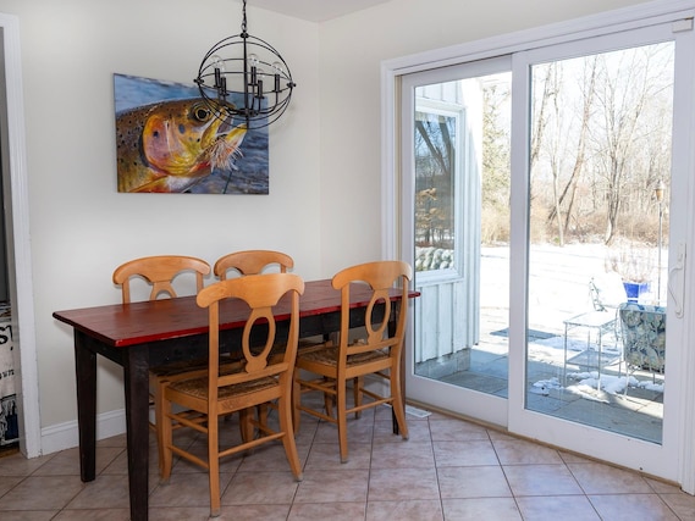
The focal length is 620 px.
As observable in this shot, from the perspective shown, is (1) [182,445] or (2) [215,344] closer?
(2) [215,344]

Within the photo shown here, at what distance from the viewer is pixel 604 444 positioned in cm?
297

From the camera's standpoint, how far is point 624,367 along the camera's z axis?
296 centimetres

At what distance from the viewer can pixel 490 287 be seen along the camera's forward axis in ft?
11.4

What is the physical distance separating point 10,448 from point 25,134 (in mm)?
1645

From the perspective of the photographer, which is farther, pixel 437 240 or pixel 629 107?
pixel 437 240

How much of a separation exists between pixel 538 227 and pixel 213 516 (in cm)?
208

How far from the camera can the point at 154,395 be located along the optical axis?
2.94 m

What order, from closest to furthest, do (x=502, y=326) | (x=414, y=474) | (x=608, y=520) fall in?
1. (x=608, y=520)
2. (x=414, y=474)
3. (x=502, y=326)

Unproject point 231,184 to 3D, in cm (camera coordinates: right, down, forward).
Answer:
(-72, -47, 385)

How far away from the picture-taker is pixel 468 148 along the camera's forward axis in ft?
11.7

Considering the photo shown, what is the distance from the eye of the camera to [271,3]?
3854 millimetres

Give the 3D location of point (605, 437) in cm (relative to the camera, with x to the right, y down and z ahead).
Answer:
(125, 86, 297)

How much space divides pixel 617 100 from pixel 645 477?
1765 millimetres

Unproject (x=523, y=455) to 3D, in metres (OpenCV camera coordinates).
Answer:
(0.89, 0.99, 3.10)

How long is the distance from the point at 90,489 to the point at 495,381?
215cm

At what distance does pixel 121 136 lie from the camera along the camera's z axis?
3362 mm

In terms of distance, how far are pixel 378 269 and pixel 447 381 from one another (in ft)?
3.59

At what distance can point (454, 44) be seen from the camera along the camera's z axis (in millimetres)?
3462

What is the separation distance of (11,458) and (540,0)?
353 cm

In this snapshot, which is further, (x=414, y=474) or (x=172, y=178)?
(x=172, y=178)

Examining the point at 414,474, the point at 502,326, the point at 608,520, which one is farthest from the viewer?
the point at 502,326

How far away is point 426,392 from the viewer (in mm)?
3861
